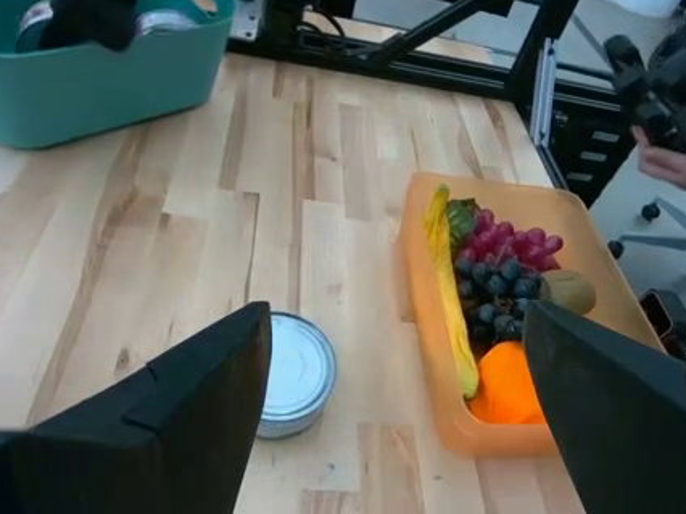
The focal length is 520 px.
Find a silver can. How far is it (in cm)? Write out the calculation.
Pixel: (287, 377)
Edge pixels: (293, 434), (306, 320)
Span in pixels = √((306 − 293)² + (434 − 320)²) = 115 px
Physical span ≈ 8.0 cm
Distance = focal length × physical span / span in pixels = 520 × 8.0 / 115 = 36.2 cm
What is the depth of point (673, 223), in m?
2.195
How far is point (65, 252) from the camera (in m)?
0.429
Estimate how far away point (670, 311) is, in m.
0.468
